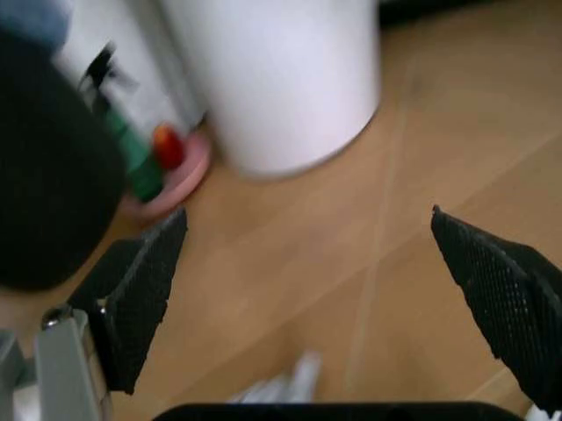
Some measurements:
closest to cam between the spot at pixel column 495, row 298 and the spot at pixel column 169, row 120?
The spot at pixel column 495, row 298.
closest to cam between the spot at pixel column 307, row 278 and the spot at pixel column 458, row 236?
The spot at pixel column 458, row 236.
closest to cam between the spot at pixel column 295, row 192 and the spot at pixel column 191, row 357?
The spot at pixel column 191, row 357.
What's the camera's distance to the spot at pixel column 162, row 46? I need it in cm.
68.3 cm.
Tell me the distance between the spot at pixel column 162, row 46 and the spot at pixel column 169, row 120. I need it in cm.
13.2 cm.
